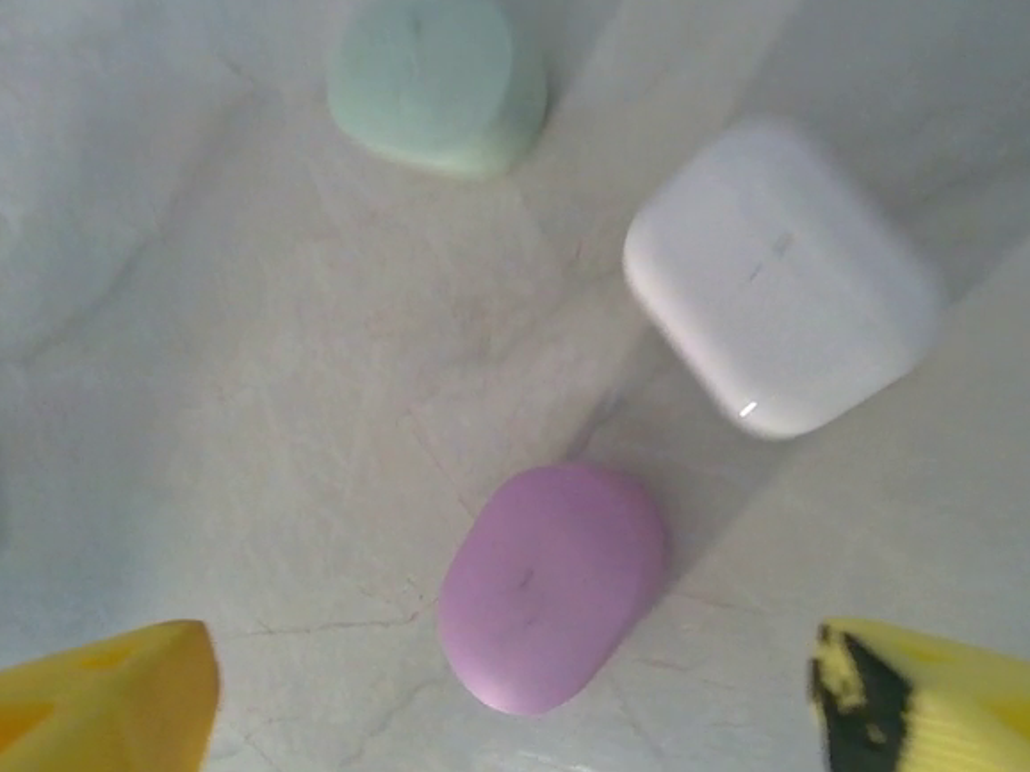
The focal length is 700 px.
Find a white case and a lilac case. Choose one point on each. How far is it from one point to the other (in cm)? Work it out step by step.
White case: pixel (777, 275), depth ≈ 13.1 cm
Lilac case: pixel (555, 583), depth ≈ 15.0 cm
Difference in the image plane ≈ 7.5 cm
Depth difference = 15.0 − 13.1 = 1.9 cm
Straight-line distance = √(difference in the image plane² + depth difference²) = √(7.5² + 1.9²) = 7.7 cm
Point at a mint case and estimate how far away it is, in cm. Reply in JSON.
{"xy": [441, 79], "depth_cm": 16.7}
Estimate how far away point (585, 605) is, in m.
0.148
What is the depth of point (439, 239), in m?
0.198
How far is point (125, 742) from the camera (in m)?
0.074
